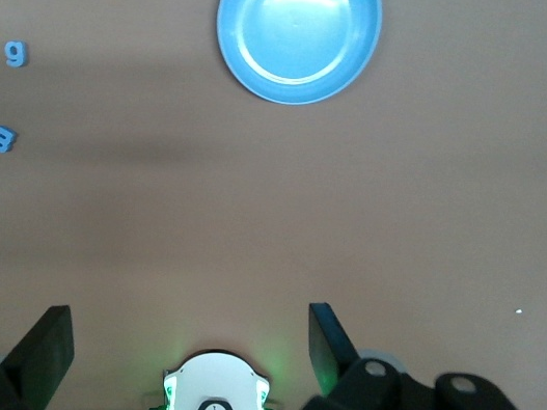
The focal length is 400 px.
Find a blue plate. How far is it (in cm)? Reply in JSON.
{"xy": [299, 20], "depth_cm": 50.4}
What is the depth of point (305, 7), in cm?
49.9
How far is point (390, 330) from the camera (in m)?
0.675
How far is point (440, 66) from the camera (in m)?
0.522
